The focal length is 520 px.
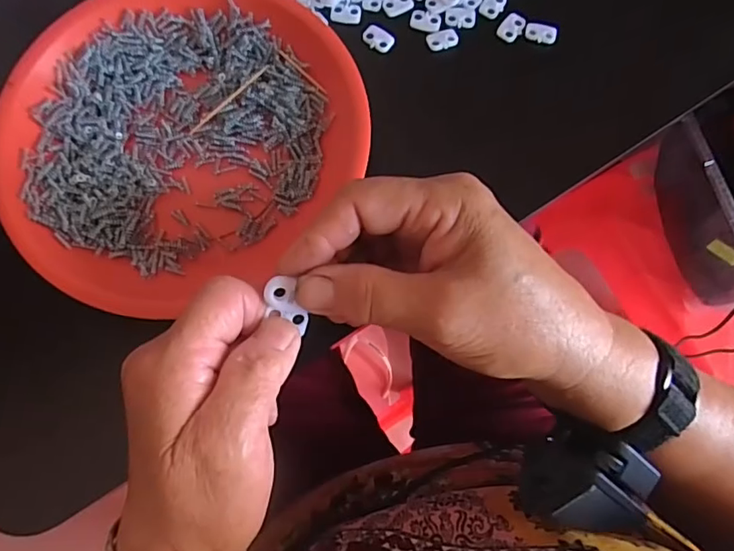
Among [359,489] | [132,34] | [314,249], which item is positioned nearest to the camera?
[314,249]

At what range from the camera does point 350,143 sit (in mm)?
276

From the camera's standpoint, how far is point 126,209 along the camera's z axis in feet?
0.924

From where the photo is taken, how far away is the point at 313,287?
0.677 feet

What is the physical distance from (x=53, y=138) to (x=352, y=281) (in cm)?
20.3

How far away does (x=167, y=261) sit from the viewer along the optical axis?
0.279m

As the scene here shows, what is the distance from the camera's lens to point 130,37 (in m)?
0.300

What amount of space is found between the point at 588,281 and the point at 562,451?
0.478 meters

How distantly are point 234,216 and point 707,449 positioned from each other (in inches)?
10.08

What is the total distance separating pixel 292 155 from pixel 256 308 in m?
0.117

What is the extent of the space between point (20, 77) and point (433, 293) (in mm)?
260

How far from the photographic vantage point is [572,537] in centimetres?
22.5

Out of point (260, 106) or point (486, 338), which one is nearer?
point (486, 338)

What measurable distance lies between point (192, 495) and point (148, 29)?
26.0 cm

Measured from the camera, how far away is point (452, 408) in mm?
478

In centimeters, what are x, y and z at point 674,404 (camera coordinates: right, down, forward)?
(12.8, 5.3, 21.5)

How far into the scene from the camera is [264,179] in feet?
0.963

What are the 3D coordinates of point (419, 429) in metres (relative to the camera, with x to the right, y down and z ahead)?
(0.049, 0.145, 0.489)

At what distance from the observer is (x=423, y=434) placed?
19.15 inches

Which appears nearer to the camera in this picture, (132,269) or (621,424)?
(621,424)

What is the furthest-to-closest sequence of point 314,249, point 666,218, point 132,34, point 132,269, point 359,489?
point 666,218
point 359,489
point 132,34
point 132,269
point 314,249

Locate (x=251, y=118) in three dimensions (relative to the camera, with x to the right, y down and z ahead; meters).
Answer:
(-0.066, -0.089, 0.297)

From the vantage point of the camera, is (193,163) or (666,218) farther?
(666,218)
